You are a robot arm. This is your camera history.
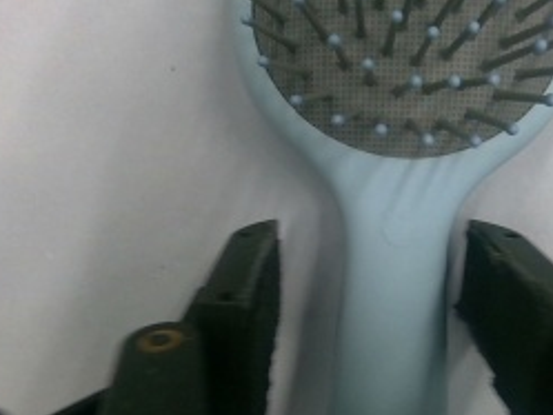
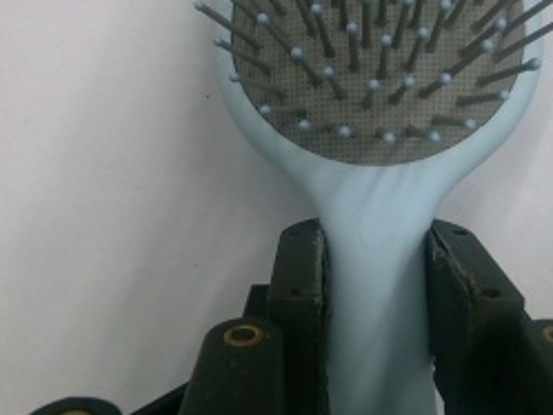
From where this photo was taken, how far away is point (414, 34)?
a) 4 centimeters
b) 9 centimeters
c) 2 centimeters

b) 9 centimeters

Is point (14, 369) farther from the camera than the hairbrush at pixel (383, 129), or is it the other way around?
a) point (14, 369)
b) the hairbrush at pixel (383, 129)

a) point (14, 369)

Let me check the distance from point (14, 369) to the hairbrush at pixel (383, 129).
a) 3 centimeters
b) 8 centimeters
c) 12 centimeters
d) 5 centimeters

c) 12 centimeters

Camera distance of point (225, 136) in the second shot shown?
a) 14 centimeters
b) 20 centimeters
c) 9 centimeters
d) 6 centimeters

a) 14 centimeters

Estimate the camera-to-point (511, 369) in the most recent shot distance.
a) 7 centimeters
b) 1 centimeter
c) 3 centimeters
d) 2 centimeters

a) 7 centimeters

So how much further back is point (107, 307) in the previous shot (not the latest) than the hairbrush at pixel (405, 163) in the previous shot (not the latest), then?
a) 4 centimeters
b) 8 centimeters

a) 4 centimeters

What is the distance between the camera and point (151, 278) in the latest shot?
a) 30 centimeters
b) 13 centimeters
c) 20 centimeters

b) 13 centimeters

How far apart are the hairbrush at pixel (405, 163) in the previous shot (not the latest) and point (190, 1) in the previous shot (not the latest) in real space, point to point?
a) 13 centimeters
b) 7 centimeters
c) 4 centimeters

b) 7 centimeters

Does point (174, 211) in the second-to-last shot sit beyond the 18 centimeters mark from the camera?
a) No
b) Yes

a) No

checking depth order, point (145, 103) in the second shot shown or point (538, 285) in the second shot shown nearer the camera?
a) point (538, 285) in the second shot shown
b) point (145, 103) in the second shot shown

a) point (538, 285) in the second shot shown

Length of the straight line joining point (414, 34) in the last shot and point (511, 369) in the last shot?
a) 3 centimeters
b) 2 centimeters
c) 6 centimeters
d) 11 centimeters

c) 6 centimeters

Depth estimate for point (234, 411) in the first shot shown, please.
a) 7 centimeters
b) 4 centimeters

a) 7 centimeters

